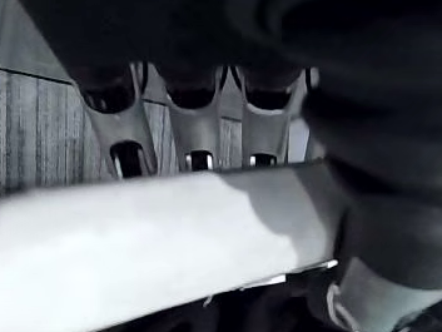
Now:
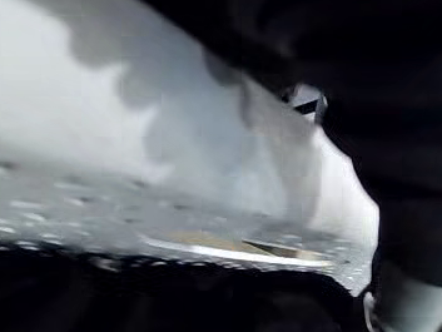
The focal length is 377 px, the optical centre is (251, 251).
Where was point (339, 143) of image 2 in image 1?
on the gripper
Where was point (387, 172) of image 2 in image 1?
on the gripper
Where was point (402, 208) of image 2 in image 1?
on the gripper
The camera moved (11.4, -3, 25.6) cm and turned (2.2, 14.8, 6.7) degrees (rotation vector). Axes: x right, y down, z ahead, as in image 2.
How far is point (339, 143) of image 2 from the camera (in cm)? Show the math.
Same point in image 1: it moves with the camera, so can't triangulate
Estimated depth: about 6.2 cm
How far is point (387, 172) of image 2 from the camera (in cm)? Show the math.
Same point in image 1: it moves with the camera, so can't triangulate
Estimated depth: about 6.0 cm
